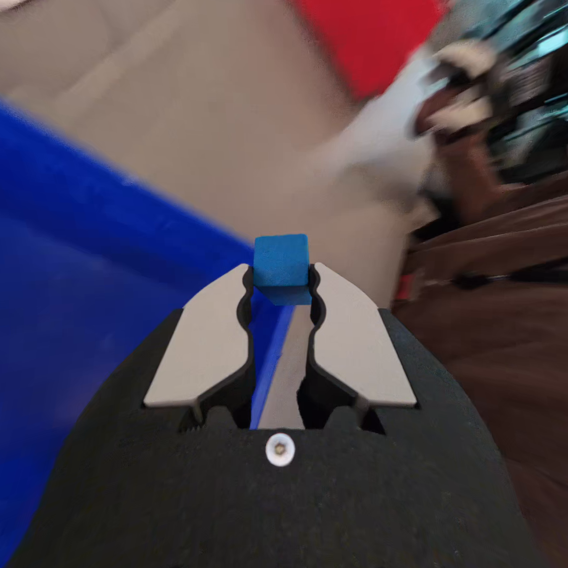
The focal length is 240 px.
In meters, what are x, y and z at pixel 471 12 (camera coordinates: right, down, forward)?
(2.105, -3.054, 2.681)

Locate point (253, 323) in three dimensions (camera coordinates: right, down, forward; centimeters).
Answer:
(-3.6, 4.7, 28.5)

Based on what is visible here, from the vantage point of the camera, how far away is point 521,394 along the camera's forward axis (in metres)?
0.26

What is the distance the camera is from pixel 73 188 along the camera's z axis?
175mm

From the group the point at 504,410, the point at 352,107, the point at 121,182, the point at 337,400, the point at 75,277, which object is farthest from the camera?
the point at 352,107

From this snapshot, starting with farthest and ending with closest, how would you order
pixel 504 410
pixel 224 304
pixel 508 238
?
pixel 508 238 > pixel 504 410 > pixel 224 304

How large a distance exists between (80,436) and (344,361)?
6.8 centimetres

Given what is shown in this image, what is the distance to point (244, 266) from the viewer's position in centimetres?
12.0

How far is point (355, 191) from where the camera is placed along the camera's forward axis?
1.341 feet

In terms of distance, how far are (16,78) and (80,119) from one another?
4.8 cm

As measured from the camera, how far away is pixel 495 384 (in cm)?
28.4

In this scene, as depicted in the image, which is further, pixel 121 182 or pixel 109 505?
pixel 121 182

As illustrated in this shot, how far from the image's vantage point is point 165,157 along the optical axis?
260 mm

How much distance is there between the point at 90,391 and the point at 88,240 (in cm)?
13.2

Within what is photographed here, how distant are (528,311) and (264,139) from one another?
41.4 cm

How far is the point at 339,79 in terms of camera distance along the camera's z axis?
0.42 metres

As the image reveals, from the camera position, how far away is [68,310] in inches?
8.01

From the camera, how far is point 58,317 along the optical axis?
0.20 m

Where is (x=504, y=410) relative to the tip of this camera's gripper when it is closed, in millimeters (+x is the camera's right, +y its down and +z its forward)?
(250, 153, 126)

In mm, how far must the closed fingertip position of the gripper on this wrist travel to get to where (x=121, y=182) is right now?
122

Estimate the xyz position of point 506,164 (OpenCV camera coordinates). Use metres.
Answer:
(2.370, -1.269, 2.541)

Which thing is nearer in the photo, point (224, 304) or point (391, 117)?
point (224, 304)

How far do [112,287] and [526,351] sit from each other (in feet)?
1.51

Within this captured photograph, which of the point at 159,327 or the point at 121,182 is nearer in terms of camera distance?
the point at 159,327

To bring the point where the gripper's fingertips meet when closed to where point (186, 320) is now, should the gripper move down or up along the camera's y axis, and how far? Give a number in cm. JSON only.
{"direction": "down", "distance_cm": 2.3}

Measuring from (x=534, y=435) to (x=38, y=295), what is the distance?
483 mm

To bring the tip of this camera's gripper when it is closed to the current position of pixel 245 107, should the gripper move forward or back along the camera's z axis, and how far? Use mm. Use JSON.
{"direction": "forward", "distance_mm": 175}
